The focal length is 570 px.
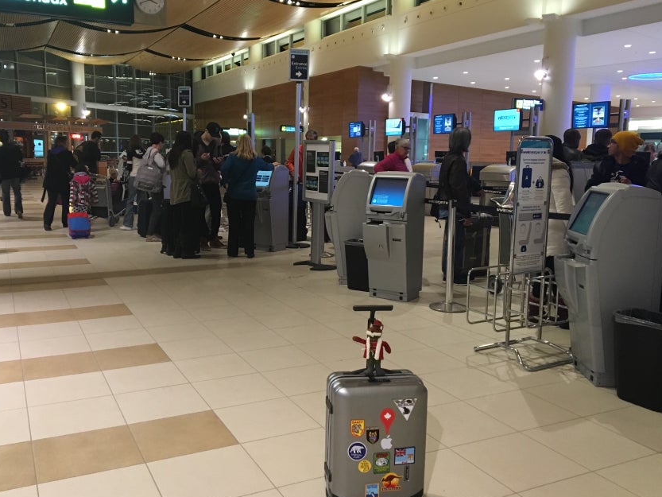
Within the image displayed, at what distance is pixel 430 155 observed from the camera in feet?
67.1

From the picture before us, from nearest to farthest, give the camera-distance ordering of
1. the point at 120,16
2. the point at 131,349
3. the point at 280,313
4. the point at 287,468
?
the point at 287,468 → the point at 131,349 → the point at 280,313 → the point at 120,16

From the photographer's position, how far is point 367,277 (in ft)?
19.1

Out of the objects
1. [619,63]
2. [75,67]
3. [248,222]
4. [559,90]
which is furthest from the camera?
[75,67]

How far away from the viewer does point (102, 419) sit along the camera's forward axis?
2.93 m

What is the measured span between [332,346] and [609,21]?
10936 millimetres

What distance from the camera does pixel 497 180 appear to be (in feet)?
31.0

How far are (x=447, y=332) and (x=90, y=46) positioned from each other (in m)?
21.8

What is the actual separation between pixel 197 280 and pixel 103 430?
11.4 feet

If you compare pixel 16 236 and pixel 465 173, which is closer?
pixel 465 173

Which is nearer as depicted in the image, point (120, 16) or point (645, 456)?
point (645, 456)

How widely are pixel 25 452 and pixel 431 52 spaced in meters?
15.3

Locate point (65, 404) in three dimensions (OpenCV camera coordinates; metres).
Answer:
(-1.45, 0.85, 3.10)

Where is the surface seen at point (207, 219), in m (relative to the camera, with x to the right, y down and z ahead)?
(-1.93, -0.46, 8.87)

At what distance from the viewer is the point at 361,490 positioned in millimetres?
2156

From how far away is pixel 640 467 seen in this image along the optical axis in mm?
2611

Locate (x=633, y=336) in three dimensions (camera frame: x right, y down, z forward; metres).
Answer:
(1.66, 0.48, 3.19)

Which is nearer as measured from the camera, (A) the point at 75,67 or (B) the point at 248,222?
(B) the point at 248,222

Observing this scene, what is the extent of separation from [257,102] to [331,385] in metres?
24.0

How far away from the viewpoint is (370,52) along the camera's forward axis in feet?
56.8

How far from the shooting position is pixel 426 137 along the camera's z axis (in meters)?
19.9

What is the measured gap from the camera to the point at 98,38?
66.0 ft

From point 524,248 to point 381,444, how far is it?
7.47 ft
